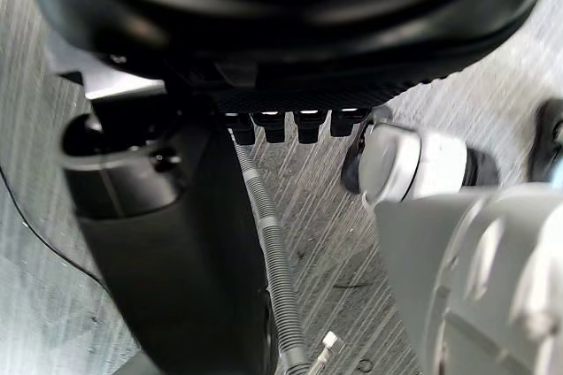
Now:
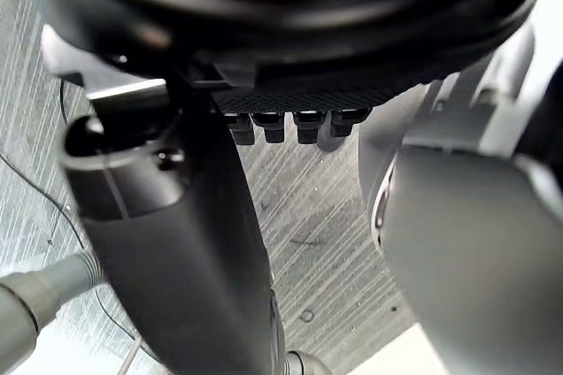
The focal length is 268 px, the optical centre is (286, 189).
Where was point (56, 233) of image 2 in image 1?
[100, 310]
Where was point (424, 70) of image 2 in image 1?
on the gripper
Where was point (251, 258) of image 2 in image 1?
on the gripper
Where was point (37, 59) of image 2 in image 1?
hidden
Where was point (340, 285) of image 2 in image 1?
[395, 327]
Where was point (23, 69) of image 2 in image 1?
hidden
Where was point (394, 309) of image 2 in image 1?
hidden
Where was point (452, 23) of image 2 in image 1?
on the gripper
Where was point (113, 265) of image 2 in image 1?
on the gripper
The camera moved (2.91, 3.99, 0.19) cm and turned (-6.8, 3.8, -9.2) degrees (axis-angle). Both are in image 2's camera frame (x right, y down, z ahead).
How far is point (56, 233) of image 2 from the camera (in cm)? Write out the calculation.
Match in image 1: (100, 310)
Lens distortion: small
Corrected for the turn = (100, 310) rotated by (6.8, -3.8, 9.2) degrees = (66, 246)
Shift in y = 246 - 233 = 13 px
Pixels from centre = 246 - 189 = 57 px
Depth = (focal length · move down - pixels from centre · move ahead) / shift = (268 · 3.99 - 57 · 0.19) / 13 = (1069.32 - 10.83) / 13 = 1058.49 / 13 = 81.4 cm
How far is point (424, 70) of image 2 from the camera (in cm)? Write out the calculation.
Match in image 1: it moves with the camera, so can't triangulate
Estimated depth ≈ 5.6 cm
